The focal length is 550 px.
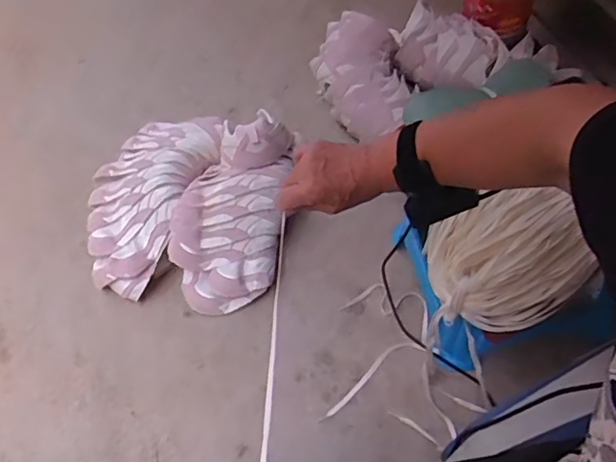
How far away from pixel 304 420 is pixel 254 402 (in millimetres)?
86

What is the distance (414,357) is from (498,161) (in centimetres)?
55.6

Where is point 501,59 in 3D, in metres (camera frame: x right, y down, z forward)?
(0.411, -0.366, 1.180)

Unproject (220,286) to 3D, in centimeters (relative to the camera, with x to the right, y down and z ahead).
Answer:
(-15.9, 10.0, 100.2)

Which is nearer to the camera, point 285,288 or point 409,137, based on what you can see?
point 409,137

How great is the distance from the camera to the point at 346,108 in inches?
46.04

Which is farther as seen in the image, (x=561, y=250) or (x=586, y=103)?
(x=561, y=250)

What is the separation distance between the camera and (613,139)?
0.365m

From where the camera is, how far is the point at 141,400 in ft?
3.077

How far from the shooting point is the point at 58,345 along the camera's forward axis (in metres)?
1.015

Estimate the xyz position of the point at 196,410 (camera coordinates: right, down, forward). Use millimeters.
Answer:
(-183, 295, 908)

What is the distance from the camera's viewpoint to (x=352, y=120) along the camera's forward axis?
3.859ft

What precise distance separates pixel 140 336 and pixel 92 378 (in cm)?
10.5

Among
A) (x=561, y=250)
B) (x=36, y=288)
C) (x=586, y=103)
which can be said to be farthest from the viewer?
(x=36, y=288)

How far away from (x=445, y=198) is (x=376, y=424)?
490mm

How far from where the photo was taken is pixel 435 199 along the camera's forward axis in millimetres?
536

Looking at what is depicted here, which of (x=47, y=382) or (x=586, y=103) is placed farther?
(x=47, y=382)

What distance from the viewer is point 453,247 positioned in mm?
691

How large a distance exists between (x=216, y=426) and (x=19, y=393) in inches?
14.60

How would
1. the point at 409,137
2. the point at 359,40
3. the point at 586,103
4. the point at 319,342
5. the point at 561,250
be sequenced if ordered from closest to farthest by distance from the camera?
the point at 586,103 < the point at 409,137 < the point at 561,250 < the point at 319,342 < the point at 359,40

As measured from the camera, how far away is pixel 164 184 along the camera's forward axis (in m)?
1.074

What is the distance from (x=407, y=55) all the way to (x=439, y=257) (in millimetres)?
717

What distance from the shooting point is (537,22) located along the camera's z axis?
1.351 metres
